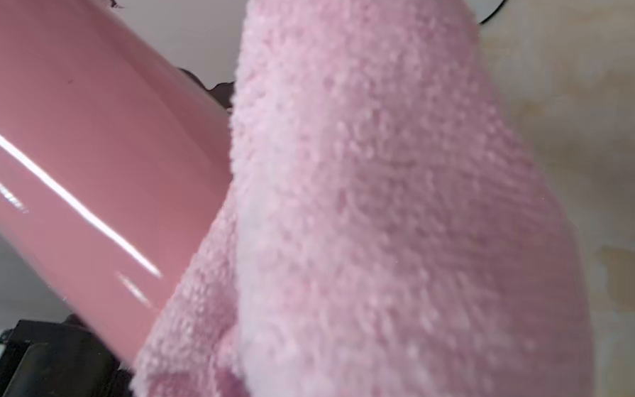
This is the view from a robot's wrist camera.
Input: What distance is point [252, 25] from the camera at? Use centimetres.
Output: 6.7
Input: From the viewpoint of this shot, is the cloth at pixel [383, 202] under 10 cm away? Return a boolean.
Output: true
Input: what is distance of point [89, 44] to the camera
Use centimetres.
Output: 12.5
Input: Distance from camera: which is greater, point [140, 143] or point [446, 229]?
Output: point [140, 143]
